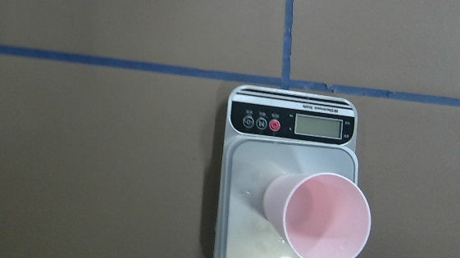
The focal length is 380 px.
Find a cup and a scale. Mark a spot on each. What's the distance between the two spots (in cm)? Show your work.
Cup: at (318, 211), depth ≈ 35.8 cm
Scale: at (280, 131), depth ≈ 37.5 cm
Gap in the image plane ≈ 8.1 cm
Depth gap = 37.5 − 35.8 = 1.7 cm
Straight-line distance = √(gap in the image plane² + depth gap²) = √(8.1² + 1.7²) = 8.3 cm
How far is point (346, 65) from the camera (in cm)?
41.3
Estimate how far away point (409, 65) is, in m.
0.422
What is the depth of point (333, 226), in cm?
34.5
